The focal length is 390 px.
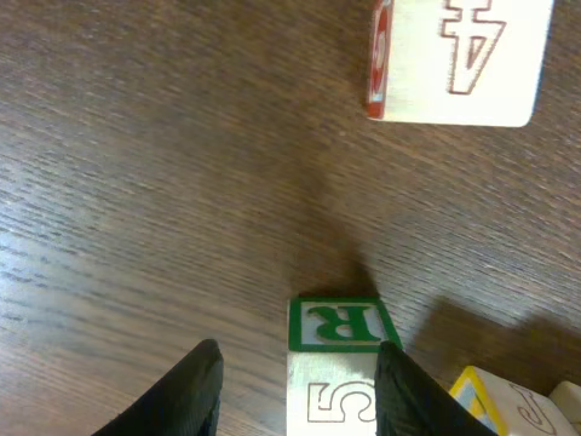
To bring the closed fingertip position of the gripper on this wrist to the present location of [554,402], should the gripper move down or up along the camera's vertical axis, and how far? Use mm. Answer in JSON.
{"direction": "down", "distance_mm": 26}

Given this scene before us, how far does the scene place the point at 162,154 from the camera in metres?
0.117

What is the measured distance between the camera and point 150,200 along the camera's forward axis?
12.2cm

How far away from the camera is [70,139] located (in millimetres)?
118

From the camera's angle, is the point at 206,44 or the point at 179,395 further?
the point at 206,44

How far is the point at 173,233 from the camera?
0.407 ft

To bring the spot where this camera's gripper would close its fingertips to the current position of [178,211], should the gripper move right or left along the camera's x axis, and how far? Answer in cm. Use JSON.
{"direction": "left", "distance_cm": 3.6}

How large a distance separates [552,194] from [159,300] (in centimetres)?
12.6

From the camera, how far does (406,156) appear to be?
11.3cm

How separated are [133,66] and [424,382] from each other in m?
0.108

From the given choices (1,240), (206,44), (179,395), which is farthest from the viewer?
(1,240)

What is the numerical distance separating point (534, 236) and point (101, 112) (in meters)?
0.134

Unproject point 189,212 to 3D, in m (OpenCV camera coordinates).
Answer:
(-0.031, -0.002, 0.122)

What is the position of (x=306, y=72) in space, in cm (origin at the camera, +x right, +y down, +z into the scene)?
(0.5, -4.0, 10.8)

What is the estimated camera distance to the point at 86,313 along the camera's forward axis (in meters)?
0.134

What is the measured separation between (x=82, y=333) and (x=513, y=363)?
147 millimetres

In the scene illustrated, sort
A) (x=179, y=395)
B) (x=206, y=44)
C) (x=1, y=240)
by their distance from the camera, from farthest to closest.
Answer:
(x=1, y=240) → (x=206, y=44) → (x=179, y=395)

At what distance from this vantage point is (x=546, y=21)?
74mm

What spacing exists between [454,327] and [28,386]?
153mm

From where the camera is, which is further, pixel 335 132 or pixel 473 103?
pixel 335 132

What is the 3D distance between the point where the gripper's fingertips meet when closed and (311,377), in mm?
9

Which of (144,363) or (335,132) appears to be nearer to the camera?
(335,132)

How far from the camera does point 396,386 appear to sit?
0.074 metres

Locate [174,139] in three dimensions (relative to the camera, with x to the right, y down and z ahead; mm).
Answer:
(-34, -23, 116)

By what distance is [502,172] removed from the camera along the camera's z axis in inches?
4.41

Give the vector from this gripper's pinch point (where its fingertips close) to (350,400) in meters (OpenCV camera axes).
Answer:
(0.014, 0.013, 0.006)

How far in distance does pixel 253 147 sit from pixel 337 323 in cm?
5.6
